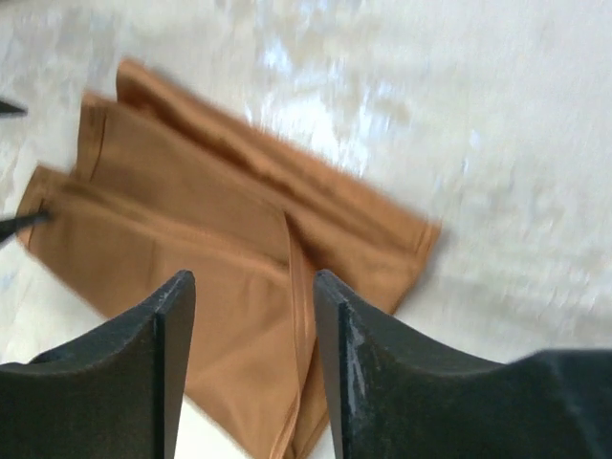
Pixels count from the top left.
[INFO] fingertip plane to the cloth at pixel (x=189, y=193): 0.107 metres
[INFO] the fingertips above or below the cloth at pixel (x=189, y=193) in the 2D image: below
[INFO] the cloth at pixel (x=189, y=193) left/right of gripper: left
